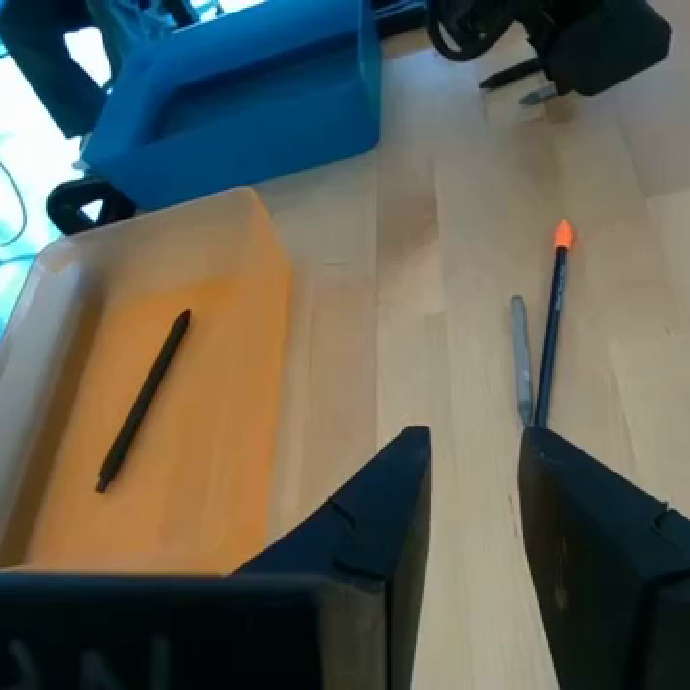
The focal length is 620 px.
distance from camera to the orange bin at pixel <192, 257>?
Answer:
Around 478 mm.
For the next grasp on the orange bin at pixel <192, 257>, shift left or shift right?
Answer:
I'm going with left.
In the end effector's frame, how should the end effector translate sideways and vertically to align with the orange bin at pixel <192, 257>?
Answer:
It's 188 mm left and 40 mm down in the gripper's frame.
